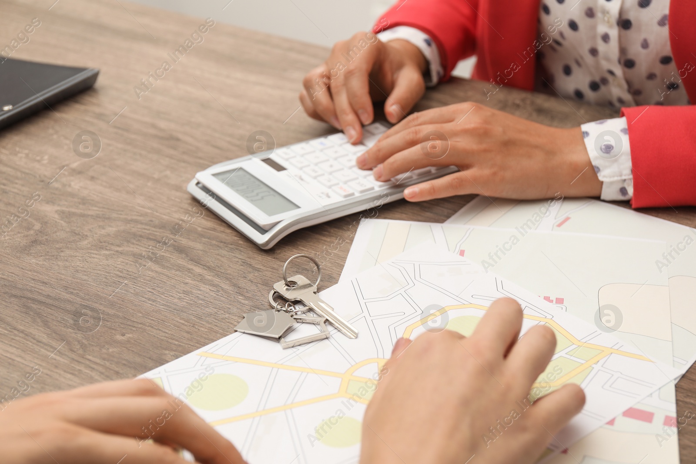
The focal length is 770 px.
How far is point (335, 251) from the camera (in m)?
0.490
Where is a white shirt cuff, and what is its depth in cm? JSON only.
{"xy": [610, 156], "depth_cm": 53.2}
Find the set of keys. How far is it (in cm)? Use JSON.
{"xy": [292, 312], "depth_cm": 44.3}
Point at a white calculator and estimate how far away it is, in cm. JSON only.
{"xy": [300, 185], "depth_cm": 52.4}
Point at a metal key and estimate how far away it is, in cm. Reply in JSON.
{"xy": [314, 302], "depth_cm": 44.5}
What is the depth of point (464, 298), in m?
0.453
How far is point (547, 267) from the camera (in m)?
0.475
